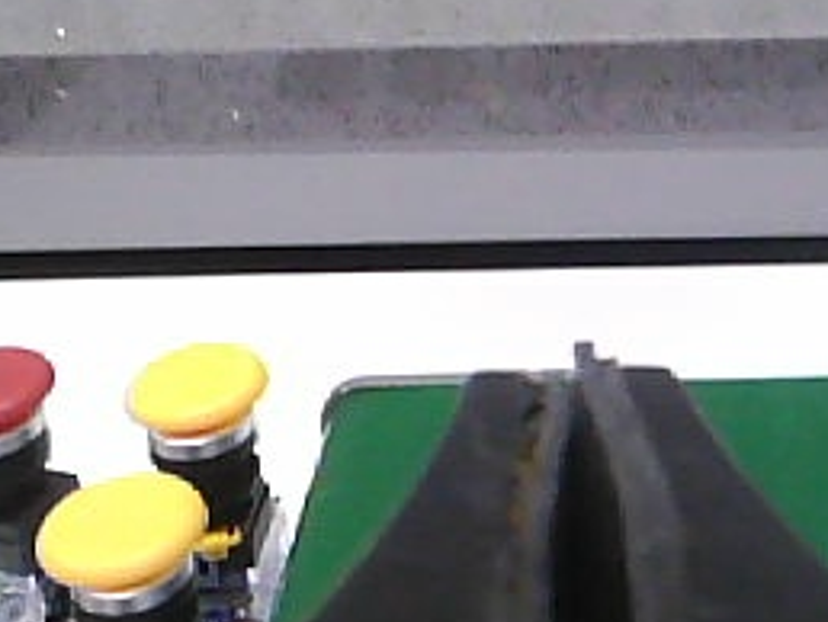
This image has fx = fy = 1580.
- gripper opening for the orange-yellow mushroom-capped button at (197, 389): 4 cm
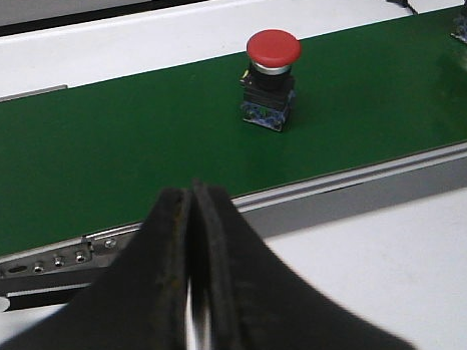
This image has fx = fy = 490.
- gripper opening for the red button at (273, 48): 4 cm
